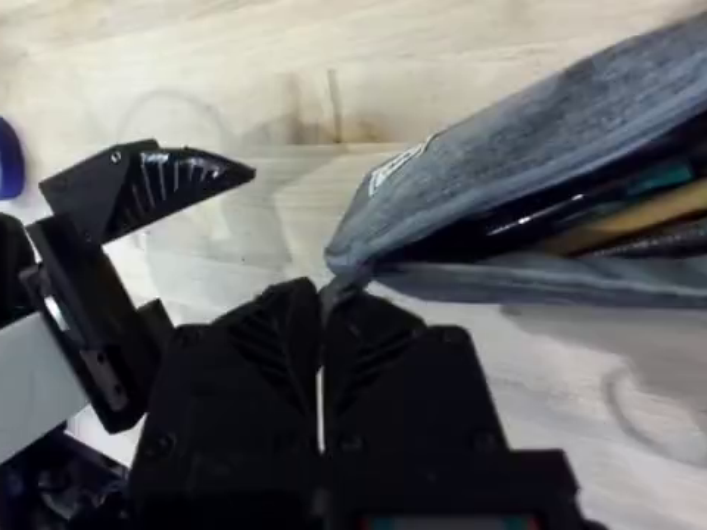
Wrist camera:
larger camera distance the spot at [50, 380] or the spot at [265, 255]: the spot at [265, 255]
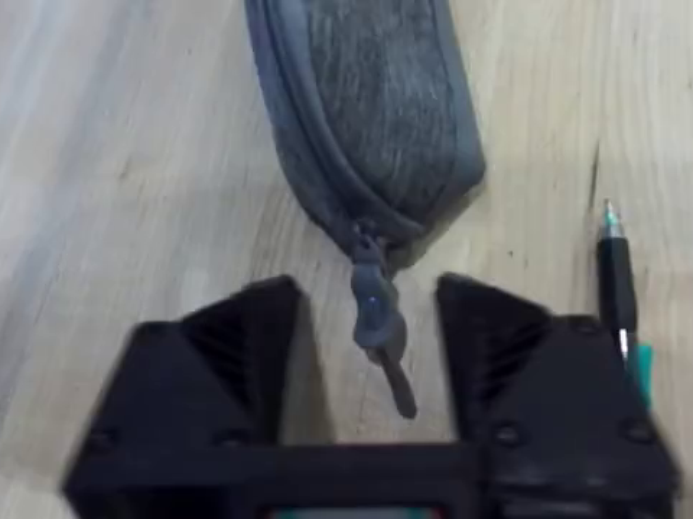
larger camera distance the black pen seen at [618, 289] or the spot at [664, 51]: the spot at [664, 51]
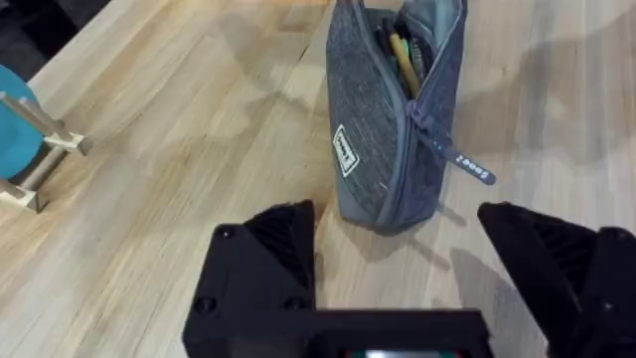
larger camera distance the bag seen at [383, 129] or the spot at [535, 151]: the spot at [535, 151]
